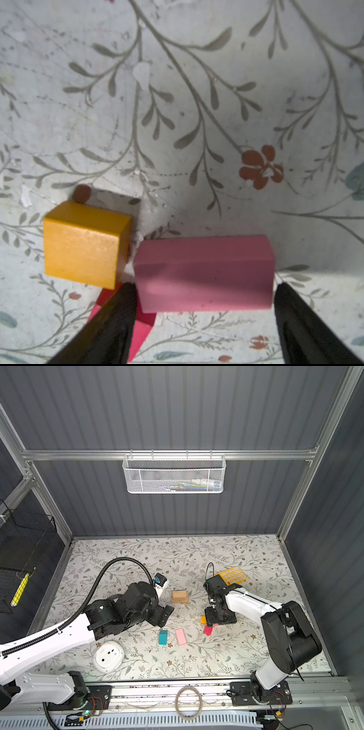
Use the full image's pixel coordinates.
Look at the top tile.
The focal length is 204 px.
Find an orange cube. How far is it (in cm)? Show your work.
Pixel: (85, 244)
Endpoints: (76, 282), (92, 207)
Apparent size = sqrt((92 - 76)**2 + (282 - 207)**2) = 77 px
Physical size ~ 3.2 cm
Distance from the camera = focal length * physical size / apparent size = 204 * 3.2 / 77 = 8.5 cm
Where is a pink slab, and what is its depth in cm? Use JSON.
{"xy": [204, 274], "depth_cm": 8.7}
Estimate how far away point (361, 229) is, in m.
0.096
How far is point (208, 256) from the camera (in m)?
0.088
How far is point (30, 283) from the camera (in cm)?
11.0
